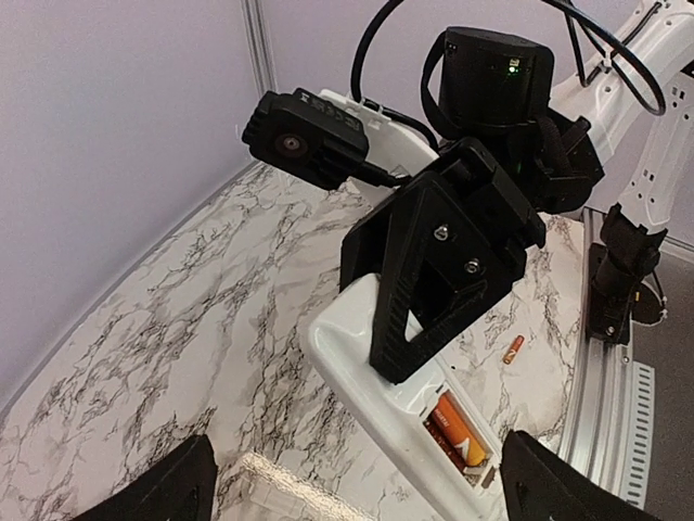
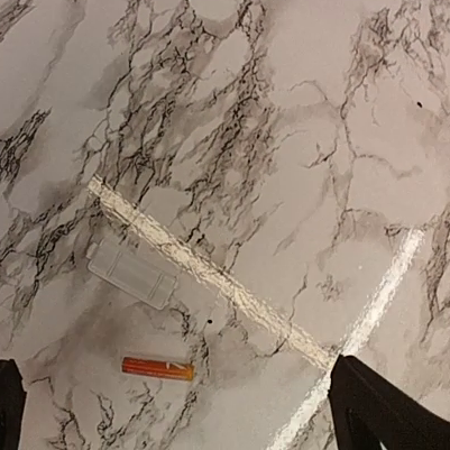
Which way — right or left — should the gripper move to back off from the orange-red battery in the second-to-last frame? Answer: Left.
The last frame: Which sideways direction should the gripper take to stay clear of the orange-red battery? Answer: Right.
